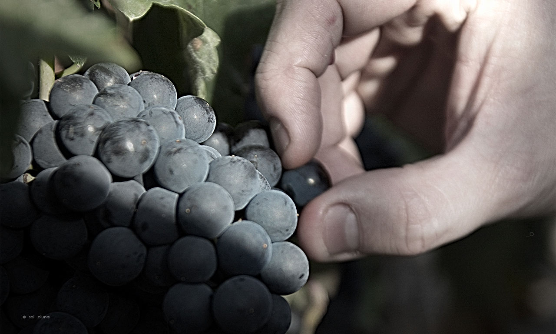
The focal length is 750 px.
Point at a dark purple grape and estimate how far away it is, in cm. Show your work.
Position in the image: (128, 147)
Opposite edges: (100, 159), (158, 135)
Size in pixels = sqrt((158 - 100)^2 + (159 - 135)^2) = 63 px
Physical size: about 1.4 cm
Distance from the camera = focal length * physical size / size in pixels = 750 * 1.4 / 63 = 16.7 cm
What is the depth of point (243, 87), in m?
0.229
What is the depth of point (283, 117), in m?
0.213
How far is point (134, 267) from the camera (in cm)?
16.8
